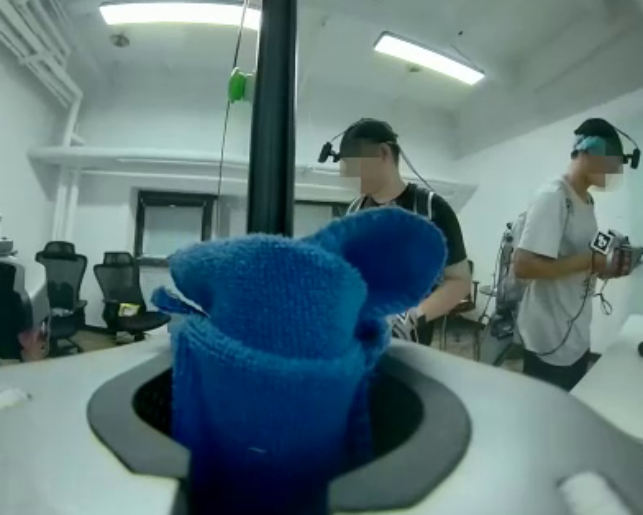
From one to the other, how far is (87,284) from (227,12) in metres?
2.85

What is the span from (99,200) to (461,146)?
14.576ft

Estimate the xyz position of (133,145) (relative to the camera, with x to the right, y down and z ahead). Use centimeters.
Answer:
(-187.6, -106.9, 185.8)

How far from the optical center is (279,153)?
0.274ft

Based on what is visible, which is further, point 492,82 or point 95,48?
point 492,82

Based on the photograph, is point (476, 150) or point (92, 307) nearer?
point (92, 307)

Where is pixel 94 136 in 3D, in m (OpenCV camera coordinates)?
(-2.313, -1.144, 1.674)

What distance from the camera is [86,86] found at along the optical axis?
4.924 ft

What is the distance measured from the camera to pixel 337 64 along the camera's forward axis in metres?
2.15

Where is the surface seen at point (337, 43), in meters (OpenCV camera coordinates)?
(0.224, -2.038, 1.845)

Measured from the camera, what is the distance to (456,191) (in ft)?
9.42

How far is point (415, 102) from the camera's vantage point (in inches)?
108.75

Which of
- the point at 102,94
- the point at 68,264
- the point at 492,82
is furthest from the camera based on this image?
the point at 492,82

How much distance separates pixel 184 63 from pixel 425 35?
2.51m

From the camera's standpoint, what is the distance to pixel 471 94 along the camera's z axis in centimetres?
256.6

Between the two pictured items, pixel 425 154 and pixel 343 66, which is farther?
pixel 425 154

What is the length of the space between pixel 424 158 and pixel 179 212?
3.00 meters

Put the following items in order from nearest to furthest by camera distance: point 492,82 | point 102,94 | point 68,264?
point 68,264, point 102,94, point 492,82

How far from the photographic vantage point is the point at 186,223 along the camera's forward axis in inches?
98.27

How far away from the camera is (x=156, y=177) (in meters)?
2.18

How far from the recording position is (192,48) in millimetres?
1663

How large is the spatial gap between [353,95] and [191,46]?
6.176ft

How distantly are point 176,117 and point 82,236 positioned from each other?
66.37 inches
